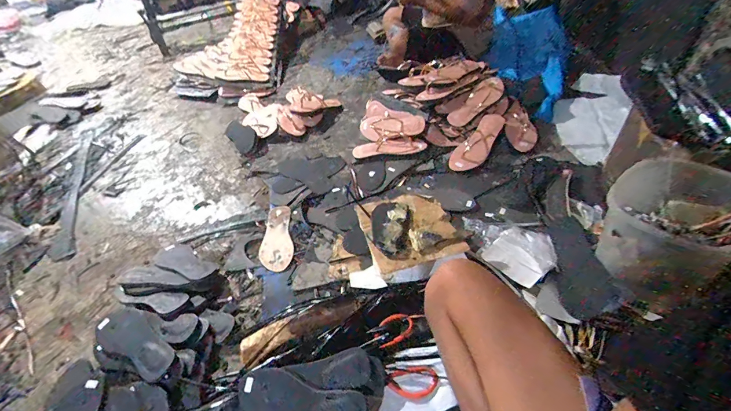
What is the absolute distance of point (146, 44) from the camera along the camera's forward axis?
2168mm

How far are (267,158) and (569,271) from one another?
99.8cm

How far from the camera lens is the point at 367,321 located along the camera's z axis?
0.72 metres

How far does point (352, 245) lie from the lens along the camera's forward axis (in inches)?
35.35

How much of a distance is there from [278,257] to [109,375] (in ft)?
1.35

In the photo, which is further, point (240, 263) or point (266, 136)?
point (266, 136)

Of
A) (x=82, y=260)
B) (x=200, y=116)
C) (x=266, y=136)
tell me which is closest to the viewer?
(x=82, y=260)

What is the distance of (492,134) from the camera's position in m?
1.08

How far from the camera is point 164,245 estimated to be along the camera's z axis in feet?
3.25

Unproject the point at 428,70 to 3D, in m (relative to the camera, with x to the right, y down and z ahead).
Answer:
(0.237, -0.504, 1.254)

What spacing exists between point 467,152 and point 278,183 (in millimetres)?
624

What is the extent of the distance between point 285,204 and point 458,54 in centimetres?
117.2

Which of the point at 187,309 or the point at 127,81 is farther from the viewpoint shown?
the point at 127,81

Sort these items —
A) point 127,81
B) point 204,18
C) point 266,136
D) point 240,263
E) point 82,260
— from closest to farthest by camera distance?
point 240,263 → point 82,260 → point 266,136 → point 127,81 → point 204,18

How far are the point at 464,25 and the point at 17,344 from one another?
5.917ft

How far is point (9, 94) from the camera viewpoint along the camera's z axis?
1655 mm

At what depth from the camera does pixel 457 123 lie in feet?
3.93

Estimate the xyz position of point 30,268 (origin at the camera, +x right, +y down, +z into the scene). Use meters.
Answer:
(-0.988, 0.185, 0.991)

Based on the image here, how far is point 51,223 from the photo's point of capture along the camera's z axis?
107.9 cm

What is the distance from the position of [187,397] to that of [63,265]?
26.27 inches

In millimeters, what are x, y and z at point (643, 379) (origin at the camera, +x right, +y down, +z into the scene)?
(466, 292, 564)

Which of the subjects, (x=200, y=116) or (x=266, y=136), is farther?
(x=200, y=116)

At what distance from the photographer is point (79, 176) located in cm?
126.8
